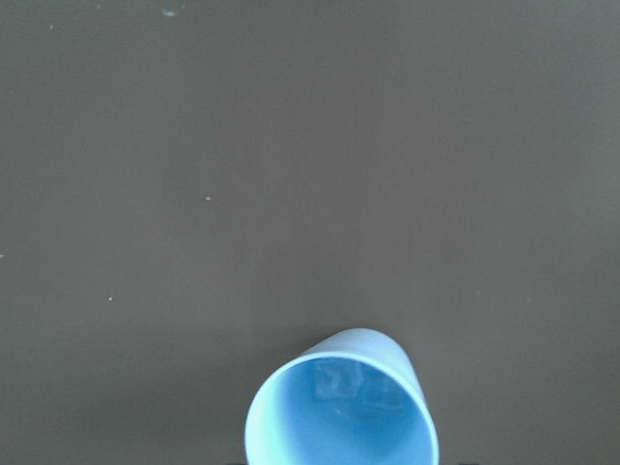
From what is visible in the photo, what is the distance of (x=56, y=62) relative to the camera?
1.004 feet

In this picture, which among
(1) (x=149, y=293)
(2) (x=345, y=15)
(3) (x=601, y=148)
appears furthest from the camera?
(1) (x=149, y=293)

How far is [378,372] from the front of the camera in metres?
0.26

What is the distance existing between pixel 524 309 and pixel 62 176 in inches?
11.67

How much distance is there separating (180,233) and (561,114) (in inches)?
8.83

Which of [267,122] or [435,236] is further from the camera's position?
[267,122]

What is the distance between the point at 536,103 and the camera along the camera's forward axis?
236 millimetres

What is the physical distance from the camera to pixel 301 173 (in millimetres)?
268

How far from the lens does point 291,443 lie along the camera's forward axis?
8.65 inches

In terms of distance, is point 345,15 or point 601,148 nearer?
point 601,148

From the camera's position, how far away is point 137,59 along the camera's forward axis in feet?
0.96

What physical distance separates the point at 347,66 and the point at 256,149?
2.78 inches

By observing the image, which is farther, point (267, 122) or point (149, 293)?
point (149, 293)

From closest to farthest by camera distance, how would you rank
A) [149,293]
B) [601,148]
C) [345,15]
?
1. [601,148]
2. [345,15]
3. [149,293]

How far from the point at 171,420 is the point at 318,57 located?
0.24 meters

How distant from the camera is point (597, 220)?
0.23 meters

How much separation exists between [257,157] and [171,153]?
57 mm

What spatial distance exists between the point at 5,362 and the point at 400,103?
32.0cm

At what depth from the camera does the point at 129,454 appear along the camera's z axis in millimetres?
304

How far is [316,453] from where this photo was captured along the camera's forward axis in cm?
22.8

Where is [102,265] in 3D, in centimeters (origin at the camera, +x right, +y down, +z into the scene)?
(-13.6, 2.2, 30.3)

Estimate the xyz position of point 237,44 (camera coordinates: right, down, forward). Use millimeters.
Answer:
(-43, -113, 274)

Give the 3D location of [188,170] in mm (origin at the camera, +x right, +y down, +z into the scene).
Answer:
(-75, -38, 285)
